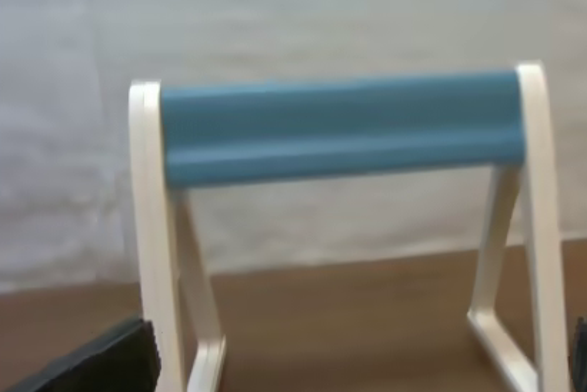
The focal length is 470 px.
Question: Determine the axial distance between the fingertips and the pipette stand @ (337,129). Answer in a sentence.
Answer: The forward distance from the fingertips along the tool axis to the pipette stand @ (337,129) is 24.3 cm.

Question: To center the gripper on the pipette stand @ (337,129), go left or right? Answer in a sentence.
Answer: To line up with the pipette stand @ (337,129), the gripper must shift left.

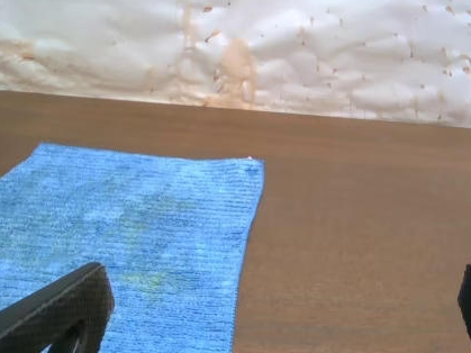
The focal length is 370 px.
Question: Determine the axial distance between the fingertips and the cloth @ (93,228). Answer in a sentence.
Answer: The forward distance from the fingertips along the tool axis to the cloth @ (93,228) is 19.7 cm.

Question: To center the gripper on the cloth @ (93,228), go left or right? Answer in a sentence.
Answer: To line up with the cloth @ (93,228), the gripper must shift left.

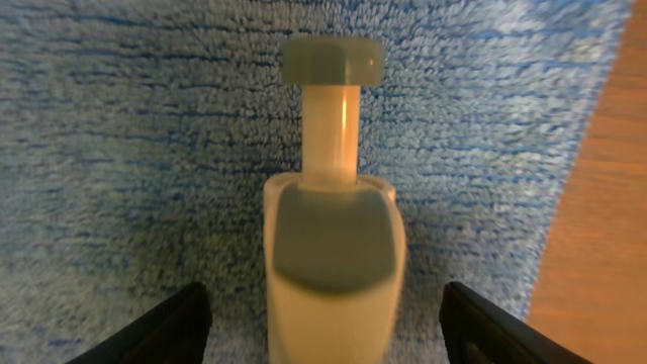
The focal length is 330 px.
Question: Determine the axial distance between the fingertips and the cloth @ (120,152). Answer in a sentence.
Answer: The forward distance from the fingertips along the tool axis to the cloth @ (120,152) is 1.2 cm.

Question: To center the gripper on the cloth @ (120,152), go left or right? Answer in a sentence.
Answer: To line up with the cloth @ (120,152), the gripper must shift left.

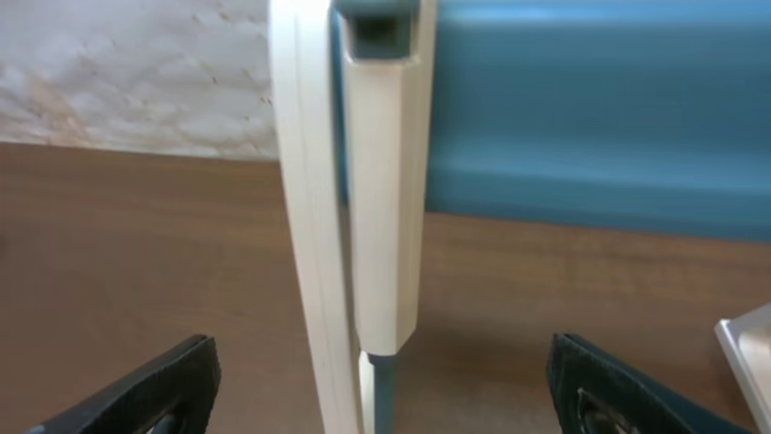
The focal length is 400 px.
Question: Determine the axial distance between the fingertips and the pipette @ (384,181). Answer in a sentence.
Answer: The forward distance from the fingertips along the tool axis to the pipette @ (384,181) is 4.1 cm.

